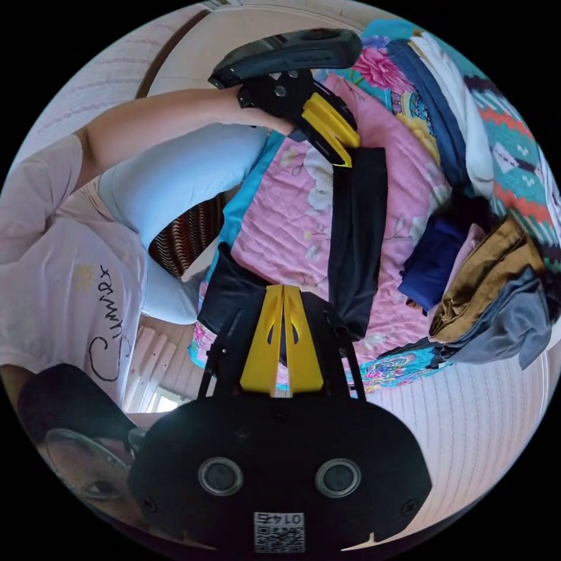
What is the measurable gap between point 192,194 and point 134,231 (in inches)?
5.72

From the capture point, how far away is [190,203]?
306mm

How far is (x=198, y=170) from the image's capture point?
241 mm

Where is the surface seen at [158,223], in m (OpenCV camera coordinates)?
(-0.265, -0.138, 0.294)

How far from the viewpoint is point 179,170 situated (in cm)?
22.4

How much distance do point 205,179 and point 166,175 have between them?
0.077 metres

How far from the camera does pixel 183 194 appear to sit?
27.2cm

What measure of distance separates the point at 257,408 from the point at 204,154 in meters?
0.350

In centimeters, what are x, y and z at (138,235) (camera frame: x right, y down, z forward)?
(-29.5, -10.7, 26.5)

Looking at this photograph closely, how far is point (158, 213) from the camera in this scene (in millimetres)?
270

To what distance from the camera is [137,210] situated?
22.8 cm

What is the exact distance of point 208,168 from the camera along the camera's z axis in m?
0.246

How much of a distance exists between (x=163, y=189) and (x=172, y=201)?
0.034 m

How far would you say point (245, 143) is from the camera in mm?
237

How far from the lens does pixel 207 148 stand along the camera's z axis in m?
0.217

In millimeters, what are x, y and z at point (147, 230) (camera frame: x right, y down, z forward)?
(-284, -121, 282)
